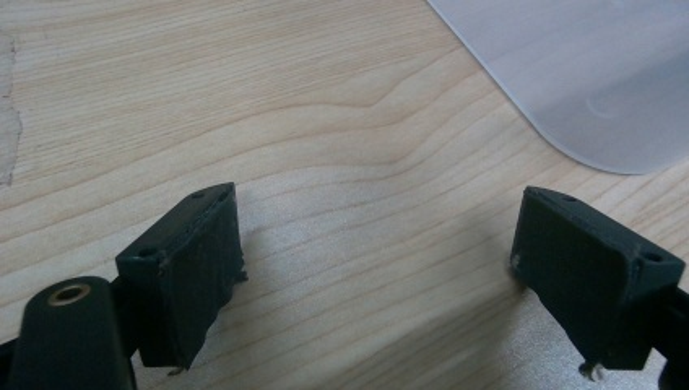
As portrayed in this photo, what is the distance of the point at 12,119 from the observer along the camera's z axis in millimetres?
144

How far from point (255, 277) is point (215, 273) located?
4.2 cm

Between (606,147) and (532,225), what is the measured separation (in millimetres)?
94

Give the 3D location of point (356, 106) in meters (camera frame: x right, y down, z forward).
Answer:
(0.005, -0.039, 0.156)

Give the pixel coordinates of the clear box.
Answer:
[593, 73]

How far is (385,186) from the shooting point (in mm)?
141

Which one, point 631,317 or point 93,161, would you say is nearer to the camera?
point 631,317

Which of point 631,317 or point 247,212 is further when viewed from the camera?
point 247,212

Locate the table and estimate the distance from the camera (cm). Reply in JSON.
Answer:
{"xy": [325, 106], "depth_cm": 15.5}

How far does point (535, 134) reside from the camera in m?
0.157

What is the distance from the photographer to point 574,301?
81mm

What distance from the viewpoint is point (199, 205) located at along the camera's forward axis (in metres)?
0.082

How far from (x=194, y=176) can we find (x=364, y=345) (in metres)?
0.090

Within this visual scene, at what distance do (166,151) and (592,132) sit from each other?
184 millimetres

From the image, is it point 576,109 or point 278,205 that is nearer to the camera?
point 278,205

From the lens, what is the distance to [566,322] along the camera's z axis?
0.083 meters

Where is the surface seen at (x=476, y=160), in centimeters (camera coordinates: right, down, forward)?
(5.6, -1.5, 14.8)

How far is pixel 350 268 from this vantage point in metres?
0.126

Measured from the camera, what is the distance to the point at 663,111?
0.163 m
